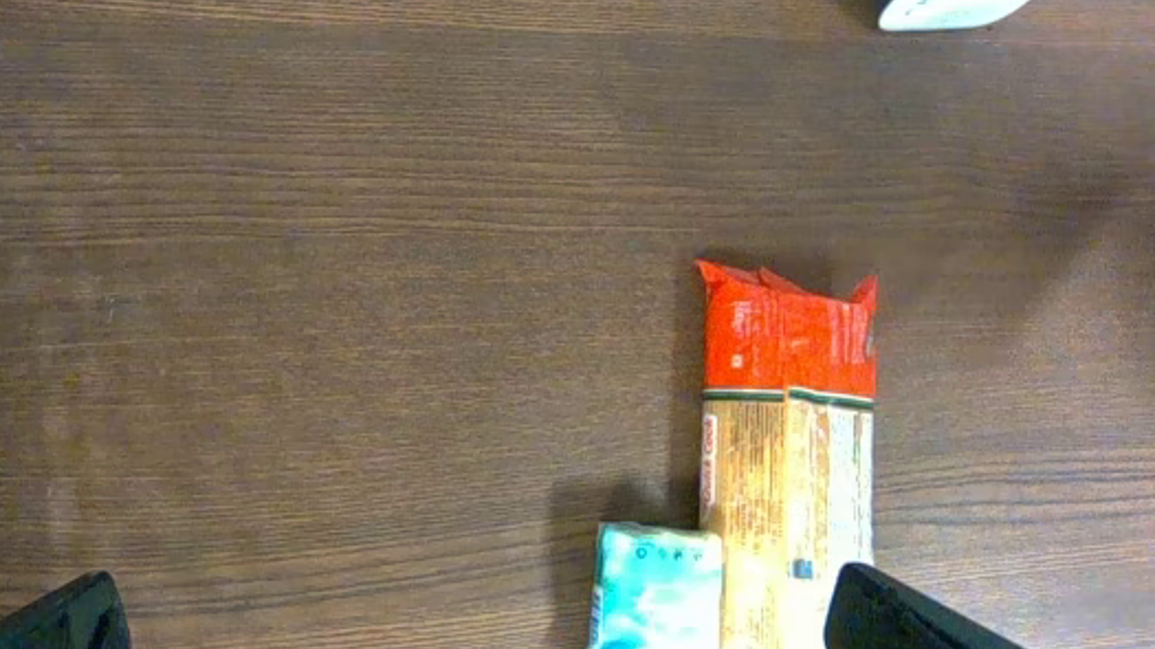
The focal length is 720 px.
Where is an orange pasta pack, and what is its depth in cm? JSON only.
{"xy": [790, 344], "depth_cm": 33.3}
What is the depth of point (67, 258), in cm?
31.3
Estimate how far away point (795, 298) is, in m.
0.339
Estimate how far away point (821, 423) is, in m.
0.326
